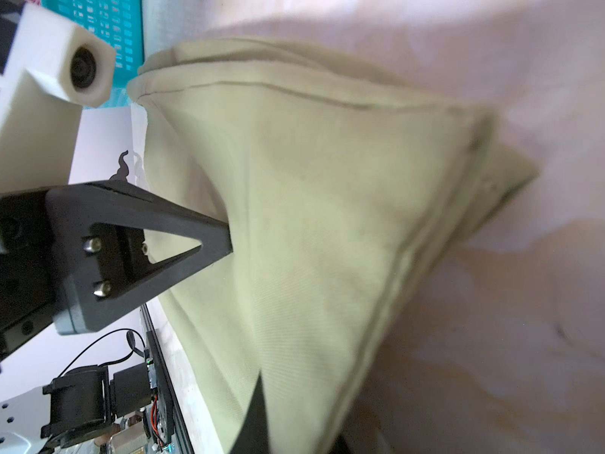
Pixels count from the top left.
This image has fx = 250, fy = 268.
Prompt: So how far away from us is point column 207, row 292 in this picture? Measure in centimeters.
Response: 16.4

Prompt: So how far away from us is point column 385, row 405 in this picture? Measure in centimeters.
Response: 7.8

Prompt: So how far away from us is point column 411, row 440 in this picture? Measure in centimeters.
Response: 7.3

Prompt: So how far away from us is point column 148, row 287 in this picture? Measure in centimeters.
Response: 13.3

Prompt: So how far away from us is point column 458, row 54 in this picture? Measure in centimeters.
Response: 5.2

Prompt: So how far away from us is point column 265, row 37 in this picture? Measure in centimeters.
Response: 10.2

